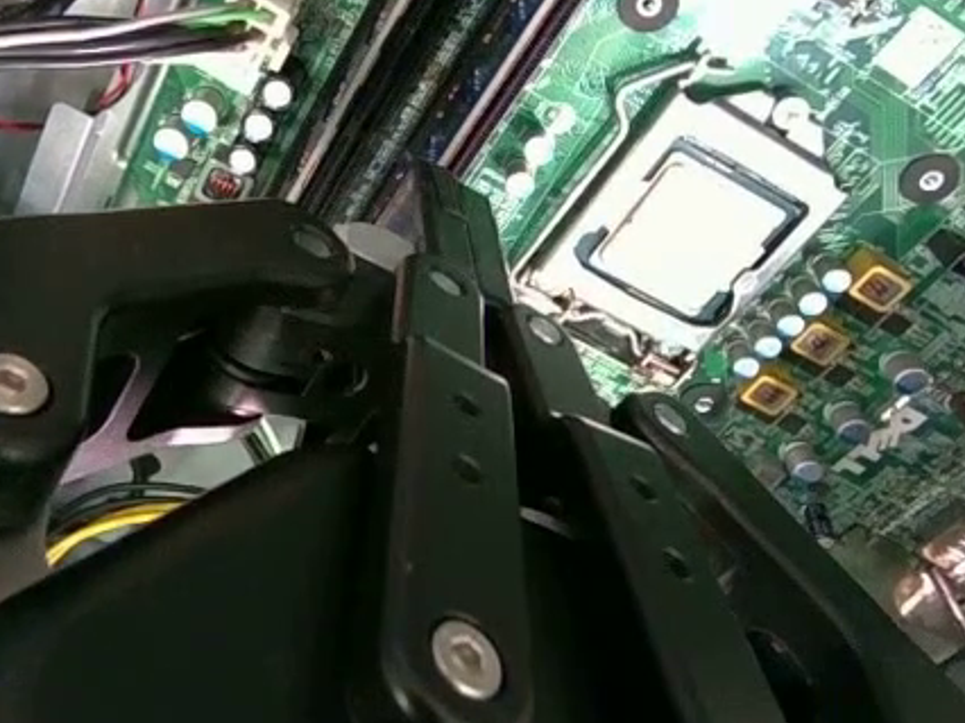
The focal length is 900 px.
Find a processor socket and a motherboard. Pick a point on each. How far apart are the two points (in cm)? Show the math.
Processor socket: pixel (705, 202), depth ≈ 19.5 cm
Motherboard: pixel (737, 10), depth ≈ 17.7 cm
Offset in the image plane ≈ 3.7 cm
Depth offset = 19.5 − 17.7 = 1.8 cm
Straight-line distance = √(offset in the image plane² + depth offset²) = √(3.7² + 1.8²) = 4.1 cm
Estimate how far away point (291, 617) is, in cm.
7.0
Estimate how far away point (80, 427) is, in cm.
7.5
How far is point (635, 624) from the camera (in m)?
0.078
